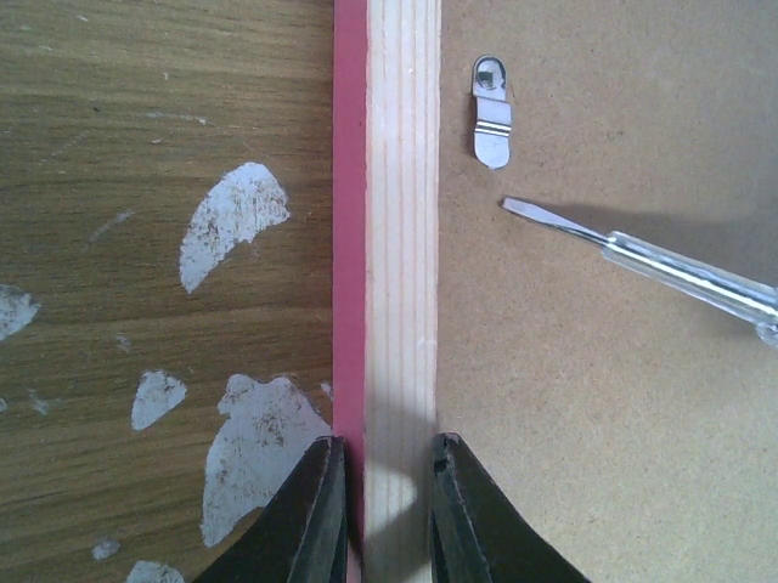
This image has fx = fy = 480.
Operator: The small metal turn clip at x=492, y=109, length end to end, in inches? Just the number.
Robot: 0.9
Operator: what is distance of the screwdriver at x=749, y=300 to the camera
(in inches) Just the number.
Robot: 3.8
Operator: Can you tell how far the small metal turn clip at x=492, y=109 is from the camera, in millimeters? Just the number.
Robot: 101
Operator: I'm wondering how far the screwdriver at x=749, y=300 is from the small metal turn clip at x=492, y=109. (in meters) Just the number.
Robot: 0.066
